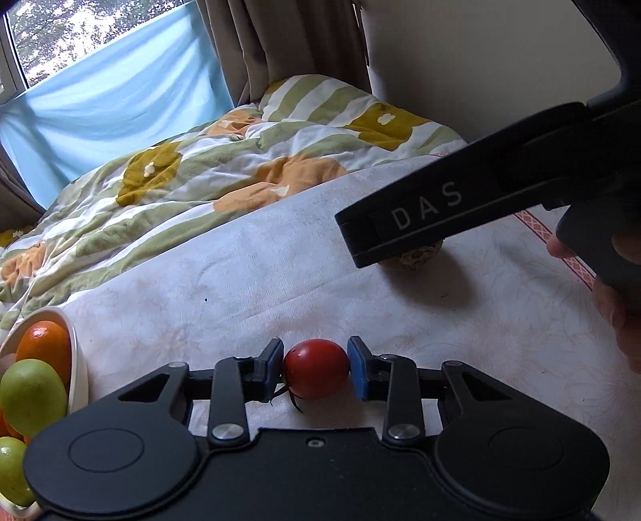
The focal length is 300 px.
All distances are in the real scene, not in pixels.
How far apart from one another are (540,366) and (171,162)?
34.46 inches

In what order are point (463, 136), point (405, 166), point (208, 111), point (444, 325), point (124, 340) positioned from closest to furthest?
1. point (444, 325)
2. point (124, 340)
3. point (405, 166)
4. point (463, 136)
5. point (208, 111)

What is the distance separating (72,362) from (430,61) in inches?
44.68

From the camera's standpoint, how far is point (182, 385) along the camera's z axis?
0.086 meters

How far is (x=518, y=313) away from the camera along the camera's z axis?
0.522ft

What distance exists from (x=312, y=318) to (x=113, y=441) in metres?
0.145

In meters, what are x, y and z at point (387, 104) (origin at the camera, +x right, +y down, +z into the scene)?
(0.216, -0.530, 0.783)

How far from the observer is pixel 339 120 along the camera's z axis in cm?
81.2

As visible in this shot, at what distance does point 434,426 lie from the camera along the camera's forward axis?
12.6cm

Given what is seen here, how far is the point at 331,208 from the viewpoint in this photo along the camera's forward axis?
0.254 meters

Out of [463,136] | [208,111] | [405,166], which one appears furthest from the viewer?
[208,111]

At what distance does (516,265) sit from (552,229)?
66 millimetres

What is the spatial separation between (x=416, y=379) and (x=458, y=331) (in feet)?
0.297

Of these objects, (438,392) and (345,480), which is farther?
(438,392)

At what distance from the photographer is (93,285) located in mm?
559

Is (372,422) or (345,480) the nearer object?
(345,480)

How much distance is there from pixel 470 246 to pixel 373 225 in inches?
6.02

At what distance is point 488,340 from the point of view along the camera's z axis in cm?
15.3

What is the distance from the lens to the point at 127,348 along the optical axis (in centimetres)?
19.3

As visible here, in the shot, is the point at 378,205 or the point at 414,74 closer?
the point at 378,205

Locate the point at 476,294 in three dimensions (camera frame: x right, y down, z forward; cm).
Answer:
(10.5, 1.1, 17.5)

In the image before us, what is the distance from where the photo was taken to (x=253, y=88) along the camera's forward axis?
0.977 metres

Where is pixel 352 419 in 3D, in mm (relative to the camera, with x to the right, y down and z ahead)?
(19, 73, 142)
